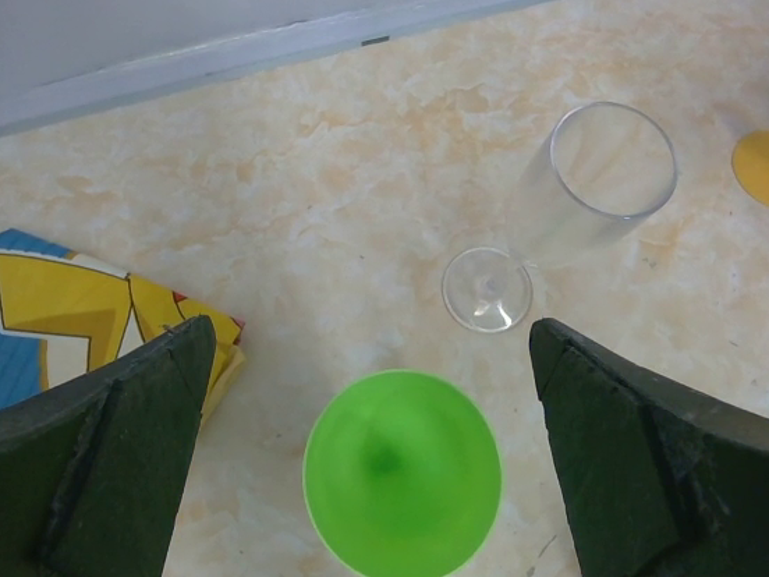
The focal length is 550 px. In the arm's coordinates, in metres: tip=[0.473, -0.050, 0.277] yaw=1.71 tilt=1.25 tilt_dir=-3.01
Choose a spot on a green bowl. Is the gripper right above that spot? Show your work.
Green bowl: pixel (400, 460)
Where the gripper would land: (374, 384)
Offset right in the picture ≈ 0.012 m
Offset up in the picture ≈ -0.030 m
Picture right, in the arm's axes = (cos(yaw), sin(yaw)) = (cos(1.71), sin(1.71)) = (-0.139, 0.990)
Picture up, in the arm's axes = (-sin(yaw), cos(yaw)) = (-0.990, -0.139)
Move = offset right * picture right + offset up * picture up = 0.012 * (-0.139, 0.990) + (-0.030) * (-0.990, -0.139) = (0.028, 0.016) m
New position = tip + move = (0.473, -0.050) + (0.028, 0.016) = (0.501, -0.034) m
Length of the move = sqrt(0.028^2 + 0.016^2) = 0.032 m
Lined up (within 0.02 m)? 0.032 >= 0.02, so no
